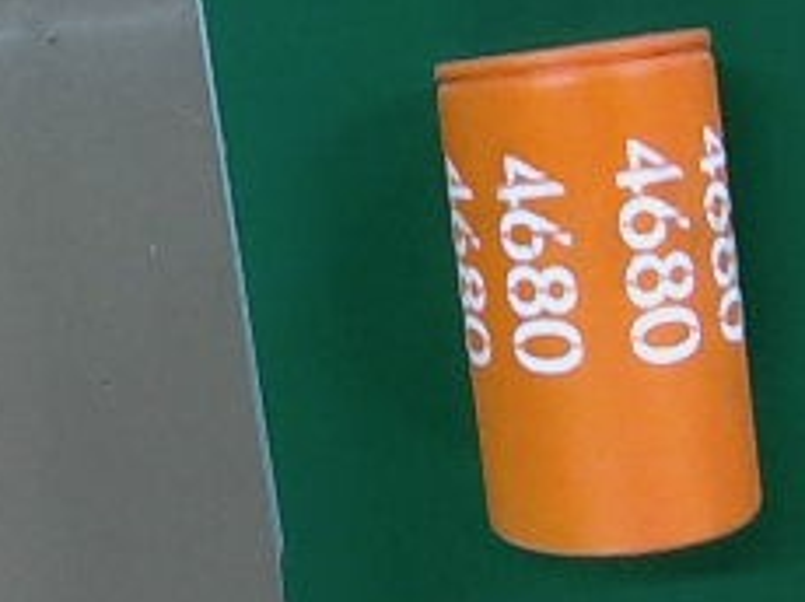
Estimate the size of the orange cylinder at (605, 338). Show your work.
True size ~ 8.4 cm
Edges: (572, 47), (631, 555)
Size in the image = sqrt((631 - 572)**2 + (555 - 47)**2) = 511 px
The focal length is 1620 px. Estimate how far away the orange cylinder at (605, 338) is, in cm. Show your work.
Distance = focal length * true size / size in the image = 1620 * 8.4 / 511 = 26.6 cm
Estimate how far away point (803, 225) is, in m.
0.286
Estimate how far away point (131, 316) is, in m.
0.374
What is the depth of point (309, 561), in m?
0.300
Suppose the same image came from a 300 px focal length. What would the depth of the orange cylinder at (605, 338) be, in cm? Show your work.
Distance = focal length * true size / size in the image = 300 * 8.4 / 511 = 4.9 cm
